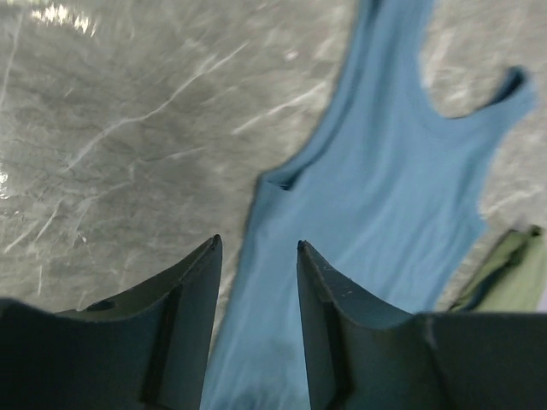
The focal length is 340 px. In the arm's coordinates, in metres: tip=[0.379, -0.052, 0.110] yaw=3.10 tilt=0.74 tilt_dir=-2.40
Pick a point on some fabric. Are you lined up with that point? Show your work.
Fabric: at (380, 191)
Spot straight below the gripper: (186, 186)
Gap right in the picture ≈ 0.193 m
Gap up in the picture ≈ -0.038 m
Picture right, in the arm's axes = (cos(yaw), sin(yaw)) = (cos(3.10), sin(3.10)) = (-0.999, 0.042)
Picture up, in the arm's axes = (-sin(yaw), cos(yaw)) = (-0.042, -0.999)
Move = gap right × picture right + gap up × picture up = 0.193 × (-0.999, 0.042) + (-0.038) × (-0.042, -0.999) = (-0.191, 0.046) m
New position = tip + move = (0.379, -0.052) + (-0.191, 0.046) = (0.188, -0.006) m
Distance to move = √((-0.191)² + 0.046²) = 0.196 m
Lined up (within 0.02 m)? 0.196 ≥ 0.02, so no
